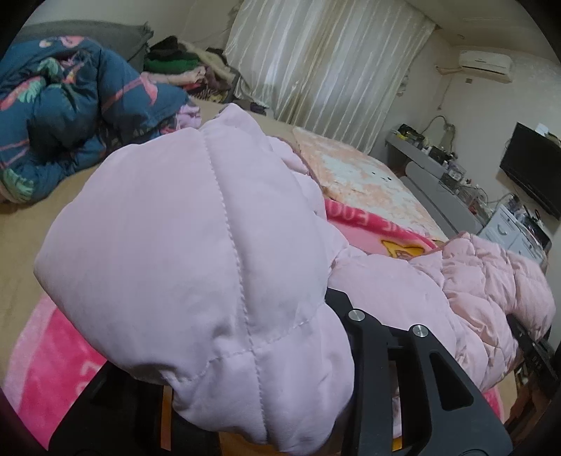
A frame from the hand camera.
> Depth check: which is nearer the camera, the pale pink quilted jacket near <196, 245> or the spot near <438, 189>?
pale pink quilted jacket
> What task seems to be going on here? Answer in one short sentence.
A puffy, pale pink quilted item is being handled over a bed, perhaps to fold it.
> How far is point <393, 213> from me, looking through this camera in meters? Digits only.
0.76
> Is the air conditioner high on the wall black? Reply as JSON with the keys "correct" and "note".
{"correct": false, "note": "The air conditioner high on the wall is white, not black."}
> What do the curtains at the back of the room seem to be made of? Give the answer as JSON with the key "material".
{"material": "fabric"}
